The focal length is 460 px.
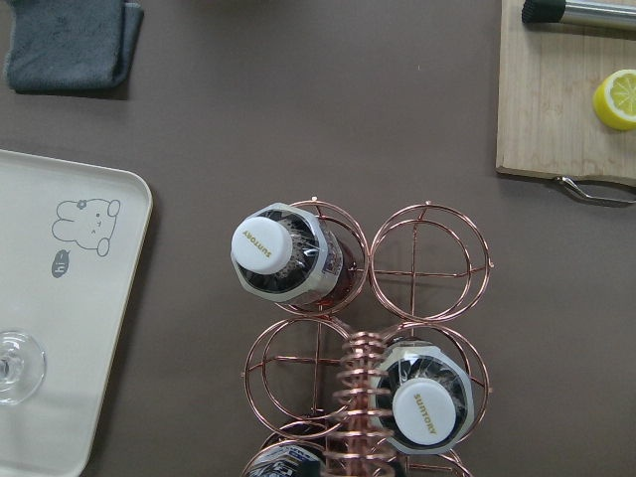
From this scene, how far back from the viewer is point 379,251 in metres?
0.475

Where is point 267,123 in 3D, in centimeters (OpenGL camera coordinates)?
(-5.5, 12.7, -49.9)

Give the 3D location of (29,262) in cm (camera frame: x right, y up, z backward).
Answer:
(-29.2, -2.2, -46.6)

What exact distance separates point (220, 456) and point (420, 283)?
0.256 metres

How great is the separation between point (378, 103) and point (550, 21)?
0.684ft

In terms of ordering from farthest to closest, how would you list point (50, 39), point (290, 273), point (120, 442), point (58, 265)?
1. point (50, 39)
2. point (58, 265)
3. point (120, 442)
4. point (290, 273)

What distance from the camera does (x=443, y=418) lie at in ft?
0.797

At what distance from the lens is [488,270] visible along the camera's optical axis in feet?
1.536

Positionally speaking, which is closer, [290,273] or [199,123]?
[290,273]

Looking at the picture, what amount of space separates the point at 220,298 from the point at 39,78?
1.004 feet

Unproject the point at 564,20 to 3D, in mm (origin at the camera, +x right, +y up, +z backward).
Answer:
(268, 240, -500)

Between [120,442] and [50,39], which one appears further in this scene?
[50,39]

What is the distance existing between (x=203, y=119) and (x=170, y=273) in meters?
0.169

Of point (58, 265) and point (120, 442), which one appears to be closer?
point (120, 442)

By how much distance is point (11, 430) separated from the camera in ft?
1.429

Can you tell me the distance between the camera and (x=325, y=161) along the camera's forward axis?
0.492 meters

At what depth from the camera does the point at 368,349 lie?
0.960ft

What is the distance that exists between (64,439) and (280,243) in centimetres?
34.2

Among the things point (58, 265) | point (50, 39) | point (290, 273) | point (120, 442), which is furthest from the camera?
point (50, 39)

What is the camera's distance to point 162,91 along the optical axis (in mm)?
504

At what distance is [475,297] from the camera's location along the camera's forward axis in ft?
1.529

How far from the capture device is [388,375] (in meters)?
0.274

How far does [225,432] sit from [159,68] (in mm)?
389
